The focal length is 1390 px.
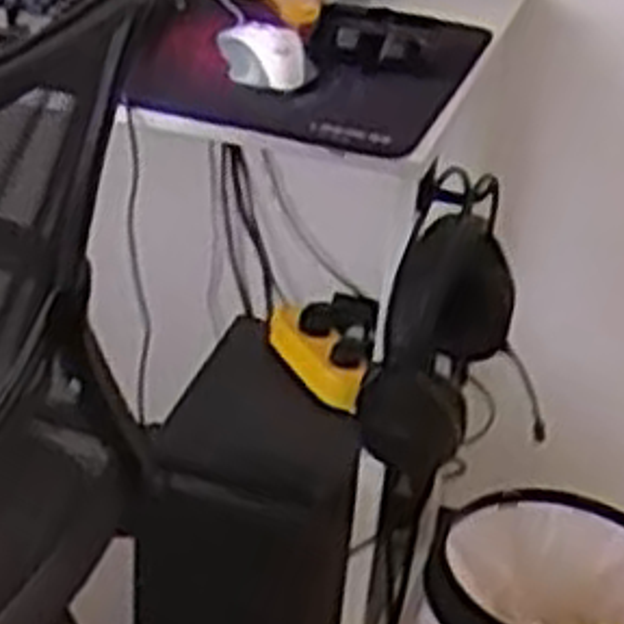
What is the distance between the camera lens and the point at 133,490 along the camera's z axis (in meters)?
1.206

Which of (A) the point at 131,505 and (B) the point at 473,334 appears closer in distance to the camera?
(A) the point at 131,505

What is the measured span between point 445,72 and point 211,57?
224 millimetres

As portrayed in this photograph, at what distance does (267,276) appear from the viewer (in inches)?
69.60

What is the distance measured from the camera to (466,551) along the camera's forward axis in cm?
149.5

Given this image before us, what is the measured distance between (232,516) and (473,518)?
267 mm

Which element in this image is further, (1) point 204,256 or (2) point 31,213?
(1) point 204,256

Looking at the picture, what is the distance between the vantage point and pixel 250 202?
5.697 feet

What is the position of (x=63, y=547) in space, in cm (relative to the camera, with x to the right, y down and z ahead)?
(-21.1, 19.9, 118.0)

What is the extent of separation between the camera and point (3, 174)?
1.240 m

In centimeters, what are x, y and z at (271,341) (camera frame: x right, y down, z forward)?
(-4.5, 3.2, 156.1)

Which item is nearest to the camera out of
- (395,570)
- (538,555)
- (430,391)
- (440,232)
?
(430,391)

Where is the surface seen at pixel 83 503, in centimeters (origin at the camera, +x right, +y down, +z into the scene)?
(-19.5, 16.3, 118.5)

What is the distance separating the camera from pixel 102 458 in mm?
1185

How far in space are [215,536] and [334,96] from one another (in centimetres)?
48.5

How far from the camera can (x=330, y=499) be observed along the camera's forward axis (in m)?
1.342

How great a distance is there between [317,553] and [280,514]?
54mm

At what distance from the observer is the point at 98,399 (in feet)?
3.902

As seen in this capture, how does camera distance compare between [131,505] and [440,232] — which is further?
[440,232]

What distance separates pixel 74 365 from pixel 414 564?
2.230ft

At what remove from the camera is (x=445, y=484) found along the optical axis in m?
1.742

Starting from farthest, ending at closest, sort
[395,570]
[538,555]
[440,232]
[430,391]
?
1. [395,570]
2. [538,555]
3. [440,232]
4. [430,391]

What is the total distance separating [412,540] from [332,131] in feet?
2.492
